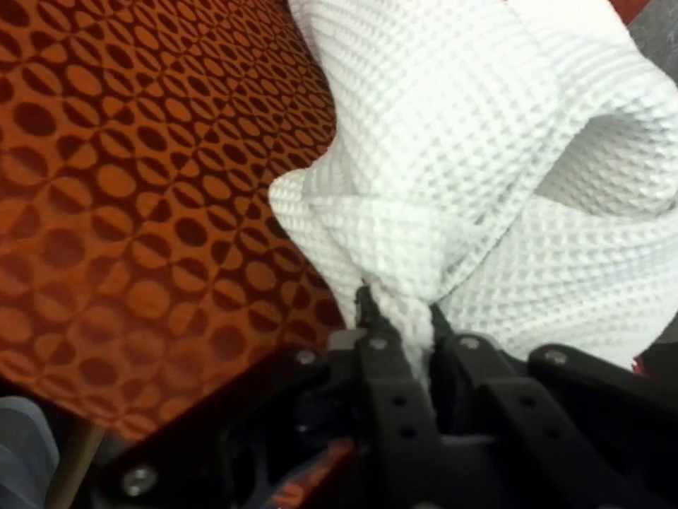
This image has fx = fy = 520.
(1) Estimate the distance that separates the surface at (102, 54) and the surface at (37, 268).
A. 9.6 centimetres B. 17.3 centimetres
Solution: A. 9.6 centimetres
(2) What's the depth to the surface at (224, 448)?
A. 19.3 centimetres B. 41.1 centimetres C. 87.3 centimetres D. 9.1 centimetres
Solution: D. 9.1 centimetres
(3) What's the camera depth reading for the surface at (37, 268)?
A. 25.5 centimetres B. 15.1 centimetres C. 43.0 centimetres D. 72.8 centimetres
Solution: B. 15.1 centimetres
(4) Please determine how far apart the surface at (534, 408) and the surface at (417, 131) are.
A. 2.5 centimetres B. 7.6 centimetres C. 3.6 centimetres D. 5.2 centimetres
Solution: B. 7.6 centimetres
